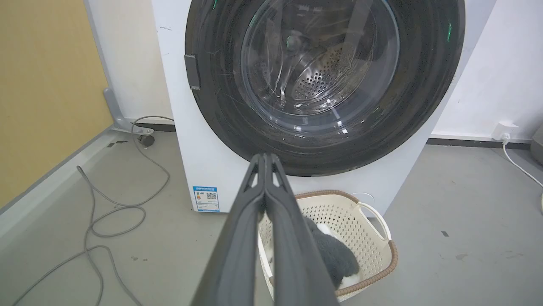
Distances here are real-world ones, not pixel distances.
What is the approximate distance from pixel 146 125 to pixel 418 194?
4.354 ft

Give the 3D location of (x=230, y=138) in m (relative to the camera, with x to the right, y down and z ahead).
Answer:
(-0.087, -0.023, 0.464)

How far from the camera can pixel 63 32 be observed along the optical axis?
0.701 metres

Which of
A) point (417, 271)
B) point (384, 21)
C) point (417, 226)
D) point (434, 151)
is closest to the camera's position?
point (384, 21)

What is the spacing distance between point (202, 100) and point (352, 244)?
21.51 inches

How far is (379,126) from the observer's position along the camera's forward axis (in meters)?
0.455

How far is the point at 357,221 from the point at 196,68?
54.6 cm

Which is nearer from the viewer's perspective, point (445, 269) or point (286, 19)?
point (286, 19)

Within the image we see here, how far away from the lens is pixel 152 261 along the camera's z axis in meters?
0.566

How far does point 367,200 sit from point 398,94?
1.126 feet

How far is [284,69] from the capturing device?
1.489 ft

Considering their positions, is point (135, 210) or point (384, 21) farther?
point (135, 210)

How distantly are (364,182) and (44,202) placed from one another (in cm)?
108.1

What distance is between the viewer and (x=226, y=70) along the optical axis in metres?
0.406

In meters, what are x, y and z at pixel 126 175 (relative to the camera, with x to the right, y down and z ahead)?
(-0.586, 0.108, 0.839)

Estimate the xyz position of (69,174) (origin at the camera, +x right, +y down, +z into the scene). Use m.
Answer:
(-0.806, 0.099, 0.806)

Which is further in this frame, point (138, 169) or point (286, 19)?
point (138, 169)

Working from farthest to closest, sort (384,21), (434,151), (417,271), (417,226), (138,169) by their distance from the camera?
(434,151)
(138,169)
(417,226)
(417,271)
(384,21)

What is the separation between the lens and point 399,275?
1.838 feet

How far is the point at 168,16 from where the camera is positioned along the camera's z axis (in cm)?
35.8

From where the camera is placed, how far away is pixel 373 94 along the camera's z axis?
0.460 metres

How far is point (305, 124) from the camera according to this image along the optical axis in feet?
1.700

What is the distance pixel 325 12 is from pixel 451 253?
2.546 ft
